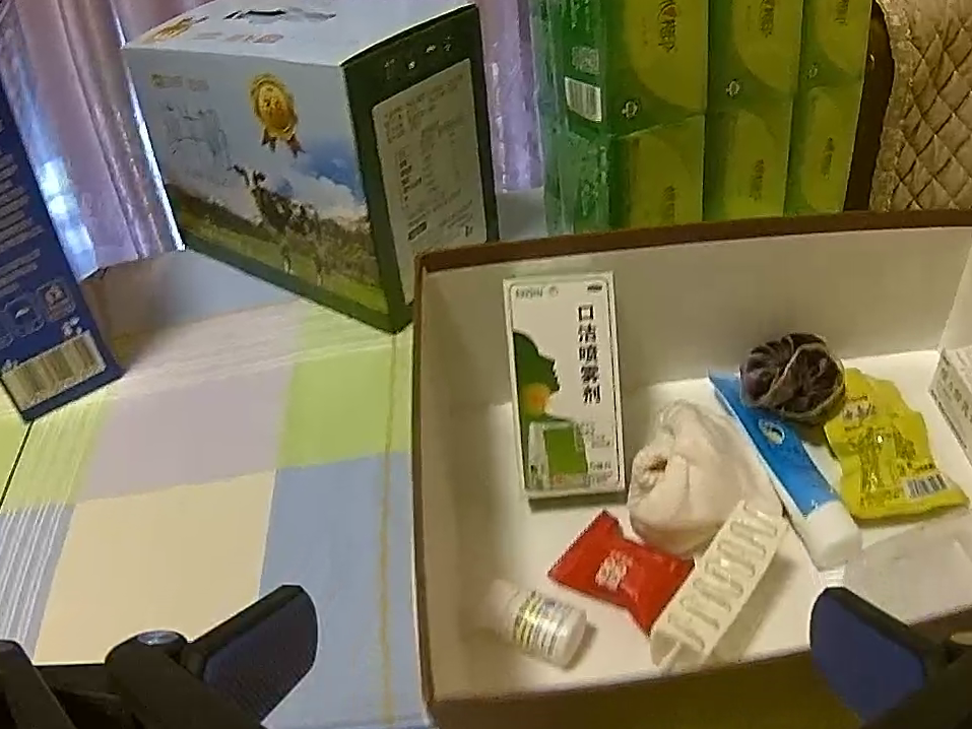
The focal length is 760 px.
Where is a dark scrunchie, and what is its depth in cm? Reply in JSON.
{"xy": [793, 372], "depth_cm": 41.6}
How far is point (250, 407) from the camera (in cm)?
47.5
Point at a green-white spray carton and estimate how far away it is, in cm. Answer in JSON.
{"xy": [565, 387], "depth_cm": 38.4}
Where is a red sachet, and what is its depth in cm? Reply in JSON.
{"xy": [621, 570], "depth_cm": 35.6}
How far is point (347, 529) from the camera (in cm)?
40.7
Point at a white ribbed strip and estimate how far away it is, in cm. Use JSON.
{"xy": [722, 585], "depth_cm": 32.6}
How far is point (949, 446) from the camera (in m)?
0.431
